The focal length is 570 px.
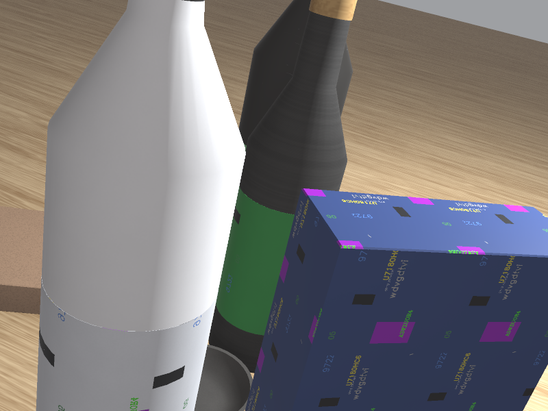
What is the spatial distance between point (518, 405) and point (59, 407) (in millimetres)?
280

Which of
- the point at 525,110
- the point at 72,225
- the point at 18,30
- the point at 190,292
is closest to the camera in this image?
the point at 72,225

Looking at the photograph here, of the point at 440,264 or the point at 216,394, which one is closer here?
the point at 440,264

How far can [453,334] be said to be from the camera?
321 mm

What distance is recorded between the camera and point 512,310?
32.4 cm

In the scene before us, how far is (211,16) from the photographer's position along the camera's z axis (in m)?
2.082

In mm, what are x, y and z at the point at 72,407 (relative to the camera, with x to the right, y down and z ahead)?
(-98, 98, 278)

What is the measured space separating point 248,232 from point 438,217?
0.151 metres

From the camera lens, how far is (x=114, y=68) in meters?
0.226

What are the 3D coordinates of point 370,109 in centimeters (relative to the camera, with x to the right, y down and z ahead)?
(22.7, -22.4, 134.1)

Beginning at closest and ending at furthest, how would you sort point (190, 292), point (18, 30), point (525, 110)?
point (190, 292) < point (18, 30) < point (525, 110)

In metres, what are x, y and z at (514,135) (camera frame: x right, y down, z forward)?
(0.591, -0.171, 1.407)

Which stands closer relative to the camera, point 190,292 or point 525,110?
point 190,292

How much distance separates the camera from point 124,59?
0.738 feet

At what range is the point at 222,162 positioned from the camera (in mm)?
241

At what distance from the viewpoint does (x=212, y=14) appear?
2132mm

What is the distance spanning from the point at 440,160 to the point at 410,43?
1628mm

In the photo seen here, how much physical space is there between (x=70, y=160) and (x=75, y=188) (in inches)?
0.45

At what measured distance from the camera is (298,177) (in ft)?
1.300

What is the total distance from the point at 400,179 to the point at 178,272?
0.759m

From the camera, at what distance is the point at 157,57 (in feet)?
0.735

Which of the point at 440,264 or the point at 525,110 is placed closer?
the point at 440,264

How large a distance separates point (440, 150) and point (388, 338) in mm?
916
